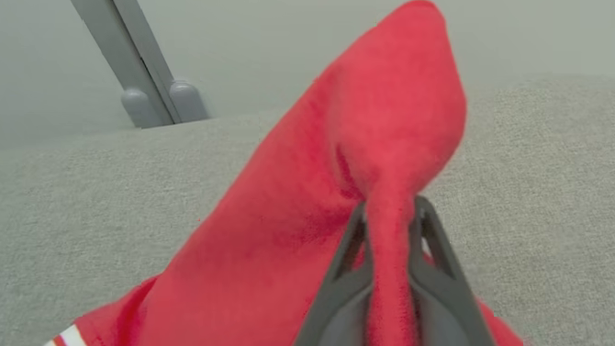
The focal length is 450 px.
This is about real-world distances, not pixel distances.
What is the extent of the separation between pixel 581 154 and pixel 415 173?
0.862 feet

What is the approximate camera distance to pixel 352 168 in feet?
0.338

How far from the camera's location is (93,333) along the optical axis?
0.211m

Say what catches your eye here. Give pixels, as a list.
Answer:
- red garment [341, 169]

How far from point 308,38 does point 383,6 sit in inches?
4.29

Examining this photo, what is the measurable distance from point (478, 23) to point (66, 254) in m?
0.550

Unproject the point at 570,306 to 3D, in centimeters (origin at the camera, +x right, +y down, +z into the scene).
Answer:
(13.8, 7.1, 22.1)

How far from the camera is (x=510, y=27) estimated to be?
1.975 ft

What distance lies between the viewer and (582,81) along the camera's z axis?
0.371 metres

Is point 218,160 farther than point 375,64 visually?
Yes

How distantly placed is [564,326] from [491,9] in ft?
1.610

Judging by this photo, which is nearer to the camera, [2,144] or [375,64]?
[375,64]

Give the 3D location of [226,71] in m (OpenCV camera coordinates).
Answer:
(-0.112, -0.144, 0.667)

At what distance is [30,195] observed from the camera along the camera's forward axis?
0.358m

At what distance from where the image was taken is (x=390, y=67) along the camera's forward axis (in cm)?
10.9

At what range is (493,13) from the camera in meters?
0.588

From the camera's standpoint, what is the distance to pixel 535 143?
1.021 ft

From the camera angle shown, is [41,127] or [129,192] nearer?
[129,192]
